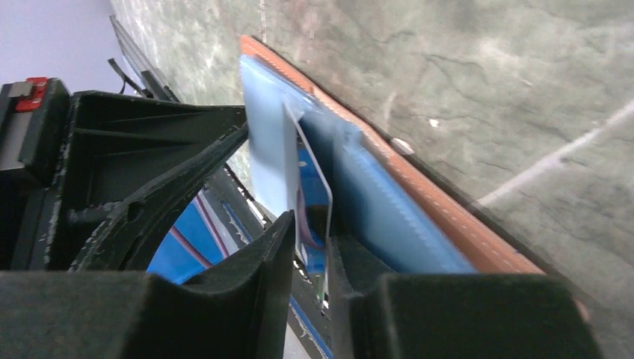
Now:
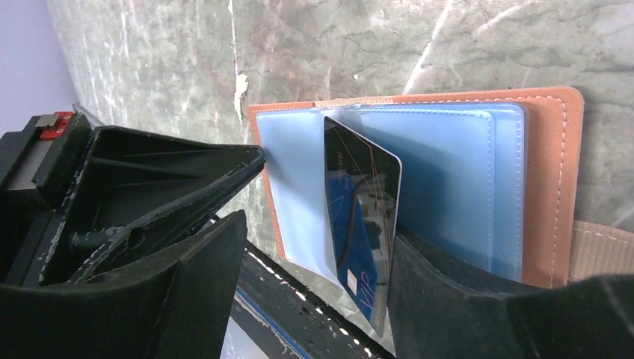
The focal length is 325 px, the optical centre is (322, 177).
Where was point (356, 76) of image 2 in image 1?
[434, 122]
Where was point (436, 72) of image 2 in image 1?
[590, 181]
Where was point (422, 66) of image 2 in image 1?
[564, 161]
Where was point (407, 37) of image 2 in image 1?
[549, 101]
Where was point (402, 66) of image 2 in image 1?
[523, 143]
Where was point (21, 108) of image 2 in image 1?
[59, 19]
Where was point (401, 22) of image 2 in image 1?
[545, 71]
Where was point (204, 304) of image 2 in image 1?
on the gripper
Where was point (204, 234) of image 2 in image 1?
on the gripper
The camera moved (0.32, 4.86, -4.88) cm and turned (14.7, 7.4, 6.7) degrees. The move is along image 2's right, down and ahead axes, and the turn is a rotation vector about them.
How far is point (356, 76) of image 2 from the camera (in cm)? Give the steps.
Match in image 1: (434, 122)
Lens distortion: small
With the camera's turn undone = (434, 122) rotated by (-14.7, -7.4, -6.7) degrees = (385, 197)
Disparity in y = 197 - 76 = 121 px
Pixels from centre = 197 - 177 = 20 px
Depth = (focal length * move down - pixels from centre * move ahead) / disparity = (325 * 4.86 - 20 * (-4.88)) / 121 = (1579.5 - (-97.6)) / 121 = 1677.1 / 121 = 13.9 cm
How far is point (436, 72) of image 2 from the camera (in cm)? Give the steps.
Match in image 1: (590, 181)
Lens distortion: small
With the camera's turn undone = (590, 181) rotated by (-14.7, -7.4, -6.7) degrees = (534, 235)
Disparity in y = 235 - 72 = 163 px
Pixels from centre = 235 - 177 = 58 px
Depth = (focal length * move down - pixels from centre * move ahead) / disparity = (325 * 4.86 - 58 * (-4.88)) / 163 = (1579.5 - (-283.04)) / 163 = 1862.54 / 163 = 11.4 cm
